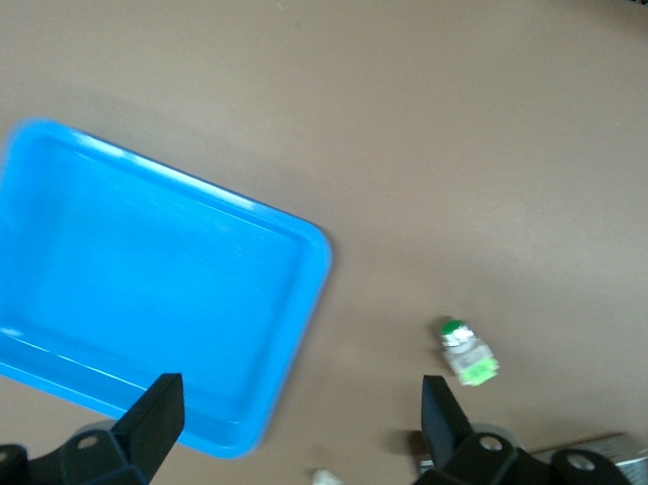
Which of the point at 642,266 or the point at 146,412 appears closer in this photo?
the point at 146,412

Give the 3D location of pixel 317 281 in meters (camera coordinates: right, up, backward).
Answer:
(-0.006, -0.038, -0.398)

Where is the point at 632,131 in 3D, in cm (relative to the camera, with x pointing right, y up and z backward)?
(30.5, 11.0, -39.6)

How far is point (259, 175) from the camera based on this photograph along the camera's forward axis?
1.356 feet

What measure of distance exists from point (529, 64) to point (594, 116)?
8.3cm

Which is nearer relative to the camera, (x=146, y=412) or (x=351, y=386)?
(x=146, y=412)

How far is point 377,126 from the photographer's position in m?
0.41

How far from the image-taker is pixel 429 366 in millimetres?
432

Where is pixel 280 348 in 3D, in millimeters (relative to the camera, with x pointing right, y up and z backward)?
(-45, -109, -416)

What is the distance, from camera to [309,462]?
44.7 cm

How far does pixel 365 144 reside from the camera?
0.41m

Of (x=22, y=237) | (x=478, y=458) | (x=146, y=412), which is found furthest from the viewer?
(x=22, y=237)

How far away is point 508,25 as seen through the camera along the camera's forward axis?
388 millimetres

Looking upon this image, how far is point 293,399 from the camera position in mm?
439

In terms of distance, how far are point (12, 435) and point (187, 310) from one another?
246 millimetres

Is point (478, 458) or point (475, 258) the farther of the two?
point (475, 258)

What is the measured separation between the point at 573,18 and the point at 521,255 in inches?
9.18

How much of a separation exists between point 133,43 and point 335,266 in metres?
0.30

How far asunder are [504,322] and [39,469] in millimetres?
416

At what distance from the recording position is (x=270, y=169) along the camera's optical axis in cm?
41.2

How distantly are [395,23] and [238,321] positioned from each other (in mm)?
340

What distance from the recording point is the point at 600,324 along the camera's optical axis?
0.42 meters

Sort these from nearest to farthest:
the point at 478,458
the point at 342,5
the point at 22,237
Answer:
the point at 478,458, the point at 342,5, the point at 22,237
